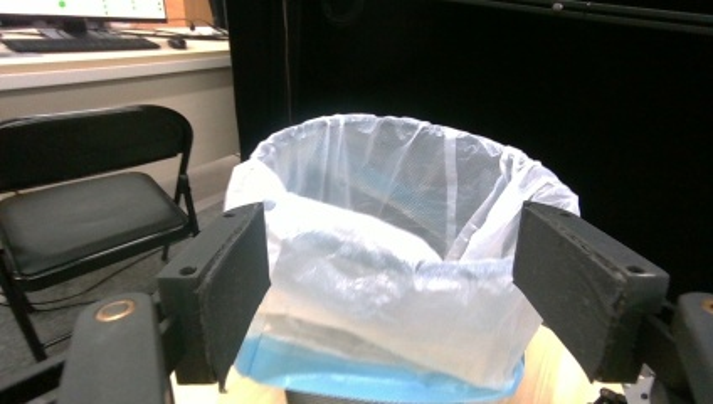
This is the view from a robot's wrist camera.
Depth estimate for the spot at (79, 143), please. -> Looks like 0.747 m.
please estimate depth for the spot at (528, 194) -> It's 0.295 m away.
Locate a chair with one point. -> (83, 202)
